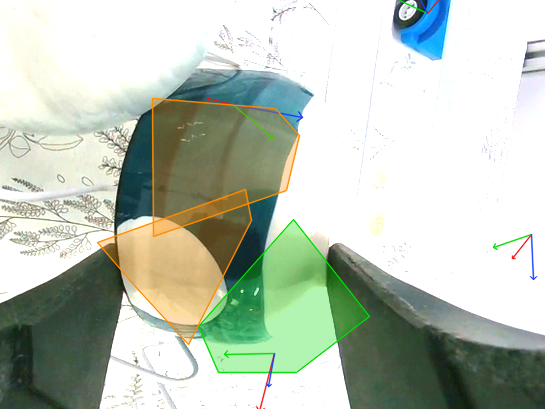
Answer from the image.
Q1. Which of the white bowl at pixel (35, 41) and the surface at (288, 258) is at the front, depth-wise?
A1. The white bowl at pixel (35, 41).

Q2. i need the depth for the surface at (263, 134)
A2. Approx. 127 mm.

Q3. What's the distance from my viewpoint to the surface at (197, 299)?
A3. Approx. 129 mm.

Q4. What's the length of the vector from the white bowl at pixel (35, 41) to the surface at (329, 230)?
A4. Approx. 98 mm.

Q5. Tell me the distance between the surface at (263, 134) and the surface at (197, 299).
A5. Approx. 55 mm.

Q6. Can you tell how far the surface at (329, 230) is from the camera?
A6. Approx. 137 mm.

